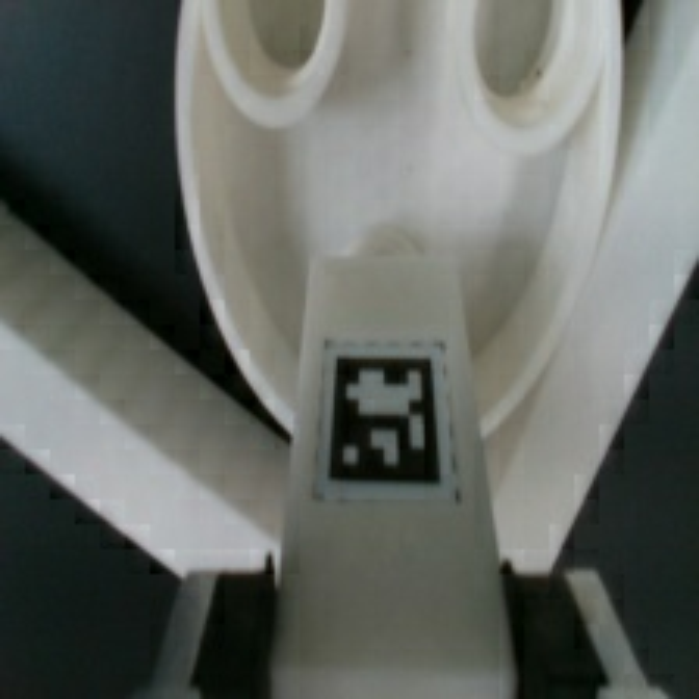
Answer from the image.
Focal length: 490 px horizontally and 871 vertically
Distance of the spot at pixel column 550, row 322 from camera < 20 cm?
yes

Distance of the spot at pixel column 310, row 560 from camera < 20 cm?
yes

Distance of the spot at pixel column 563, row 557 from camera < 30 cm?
yes

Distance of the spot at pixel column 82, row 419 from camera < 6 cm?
no

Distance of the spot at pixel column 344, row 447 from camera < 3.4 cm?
no

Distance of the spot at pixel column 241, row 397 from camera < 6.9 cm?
no

